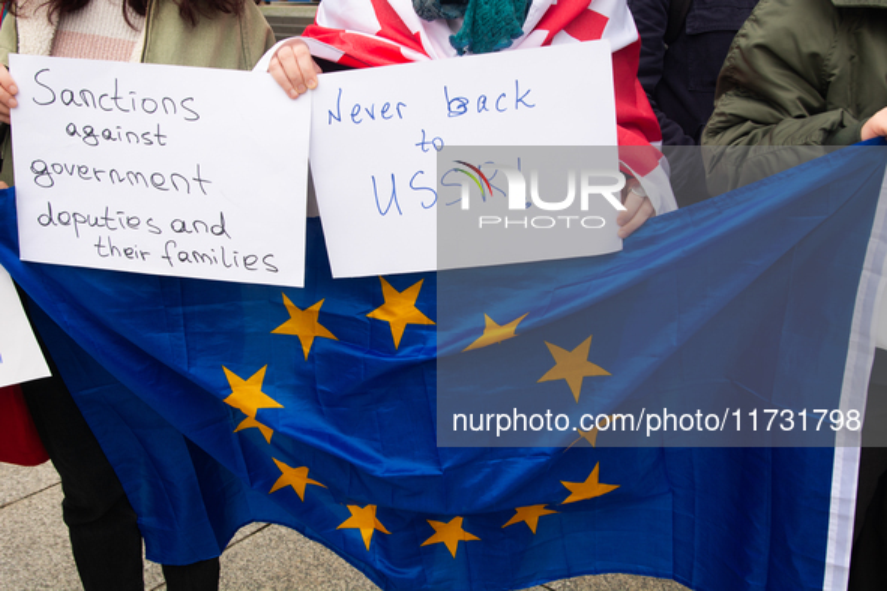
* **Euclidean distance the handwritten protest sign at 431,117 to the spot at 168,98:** 0.36 meters
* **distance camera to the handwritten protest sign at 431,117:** 1.22 meters
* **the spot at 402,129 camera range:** 1.22 meters
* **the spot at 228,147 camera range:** 1.24 meters
